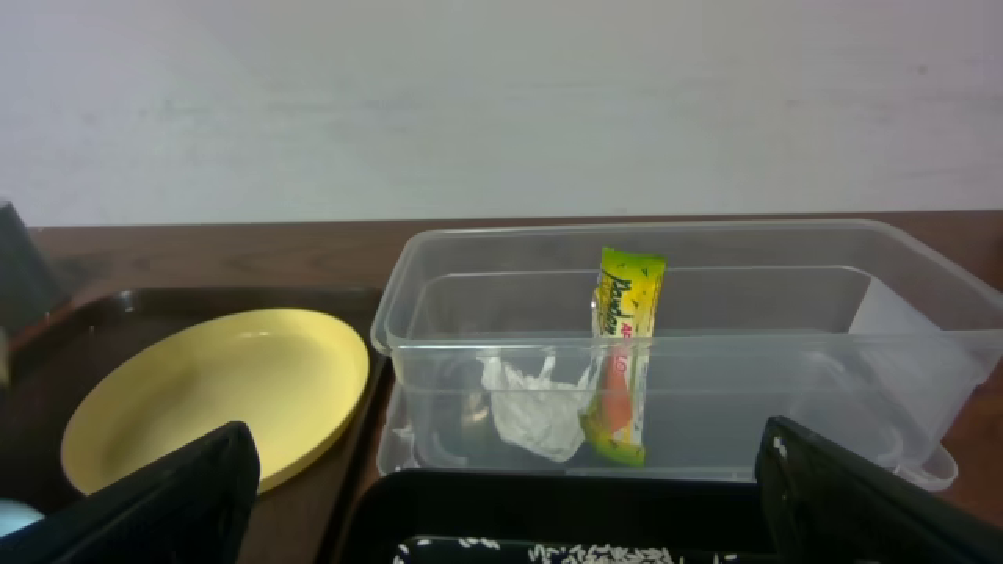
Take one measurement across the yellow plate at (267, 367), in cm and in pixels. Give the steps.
Physical span: about 18.2 cm
Edges: (83, 401), (359, 399)
Span in the image = sqrt((359 - 83)^2 + (401 - 399)^2) = 276 px
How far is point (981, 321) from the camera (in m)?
0.251
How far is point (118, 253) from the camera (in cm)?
58.1
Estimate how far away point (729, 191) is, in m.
0.588
